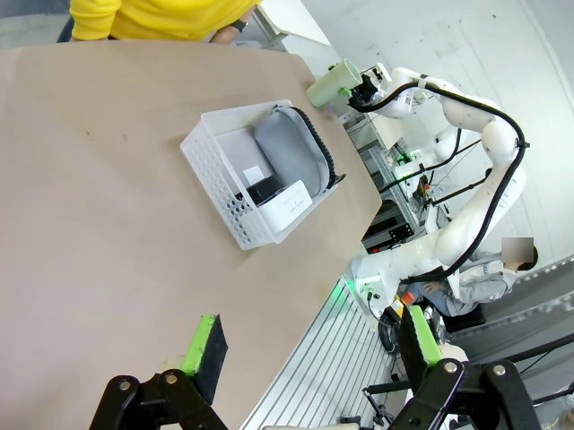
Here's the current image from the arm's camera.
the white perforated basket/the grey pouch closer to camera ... white perforated basket
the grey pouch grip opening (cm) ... 10.7
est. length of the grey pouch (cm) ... 18.2
